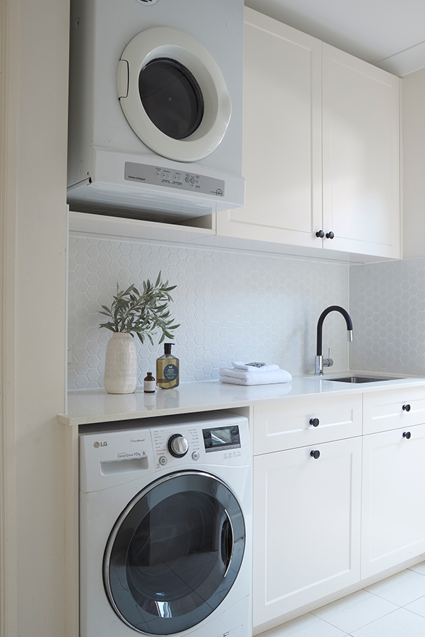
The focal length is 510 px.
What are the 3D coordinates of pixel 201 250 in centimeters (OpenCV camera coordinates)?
(-5, -33, 246)

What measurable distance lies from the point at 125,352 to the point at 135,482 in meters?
0.55

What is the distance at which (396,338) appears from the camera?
2885mm

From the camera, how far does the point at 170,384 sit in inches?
82.2

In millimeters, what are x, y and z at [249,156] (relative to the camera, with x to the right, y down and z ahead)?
(155, -685, 2162)

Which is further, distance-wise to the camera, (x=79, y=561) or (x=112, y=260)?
(x=112, y=260)

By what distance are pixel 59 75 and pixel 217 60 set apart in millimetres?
588

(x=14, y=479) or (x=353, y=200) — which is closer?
(x=14, y=479)

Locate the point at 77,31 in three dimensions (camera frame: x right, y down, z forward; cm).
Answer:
(-44, -93, 167)

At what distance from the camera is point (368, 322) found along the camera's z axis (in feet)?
9.96

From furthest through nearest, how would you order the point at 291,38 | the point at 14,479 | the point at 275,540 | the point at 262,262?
the point at 262,262
the point at 291,38
the point at 275,540
the point at 14,479

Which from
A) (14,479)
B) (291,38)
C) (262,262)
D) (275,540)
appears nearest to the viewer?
(14,479)

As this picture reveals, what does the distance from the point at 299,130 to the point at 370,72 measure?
68cm

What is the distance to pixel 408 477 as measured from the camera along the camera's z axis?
8.01ft

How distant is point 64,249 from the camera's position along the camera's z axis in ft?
5.12

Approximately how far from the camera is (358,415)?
7.24 feet

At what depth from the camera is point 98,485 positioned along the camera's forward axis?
4.79ft

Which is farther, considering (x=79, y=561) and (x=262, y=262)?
(x=262, y=262)

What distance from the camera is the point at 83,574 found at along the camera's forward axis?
57.1 inches

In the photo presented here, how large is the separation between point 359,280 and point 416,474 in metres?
1.17

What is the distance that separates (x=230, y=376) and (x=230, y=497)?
666 millimetres

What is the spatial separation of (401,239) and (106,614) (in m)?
2.32

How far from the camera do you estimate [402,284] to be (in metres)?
2.86
